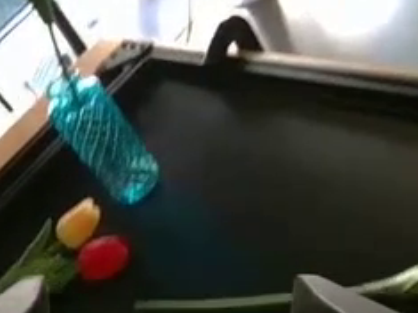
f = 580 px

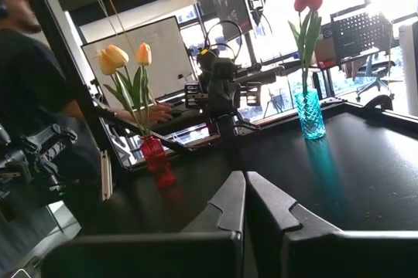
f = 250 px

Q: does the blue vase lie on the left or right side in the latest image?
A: right
